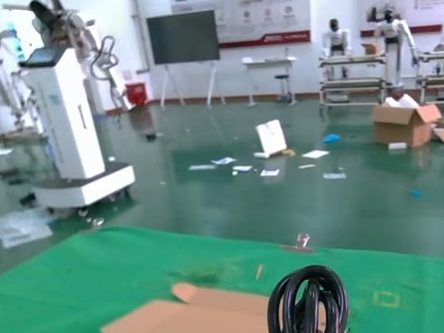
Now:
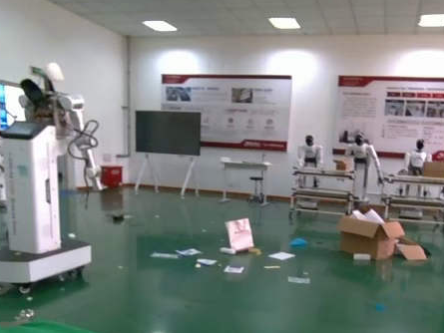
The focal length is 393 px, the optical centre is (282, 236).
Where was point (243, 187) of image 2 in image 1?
[269, 88]
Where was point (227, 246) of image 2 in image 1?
[261, 151]
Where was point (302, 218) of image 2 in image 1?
[334, 113]
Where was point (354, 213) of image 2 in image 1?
[387, 101]
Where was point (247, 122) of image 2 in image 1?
[265, 13]
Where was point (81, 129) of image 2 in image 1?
[98, 47]
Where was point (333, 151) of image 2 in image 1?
[361, 33]
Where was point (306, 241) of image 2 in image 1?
[340, 136]
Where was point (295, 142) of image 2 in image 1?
[319, 29]
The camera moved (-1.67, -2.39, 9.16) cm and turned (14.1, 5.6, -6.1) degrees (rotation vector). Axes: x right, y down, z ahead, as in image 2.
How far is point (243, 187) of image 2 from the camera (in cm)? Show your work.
Match in image 1: (269, 88)
Lens distortion: small
Corrected for the turn = (269, 88) rotated by (-14.1, -5.6, 6.1) degrees = (242, 188)
Shift in x = 242 - 243 = -1 px, too small to triangulate
Depth by eye ≈ 784.4 cm
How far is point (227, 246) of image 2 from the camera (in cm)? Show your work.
Match in image 1: (261, 151)
Lens distortion: small
Corrected for the turn = (261, 151) rotated by (-14.1, -5.6, 6.1) degrees = (227, 245)
Shift in y = 245 - 246 = -1 px, too small to triangulate
Depth by eye ≈ 464.0 cm
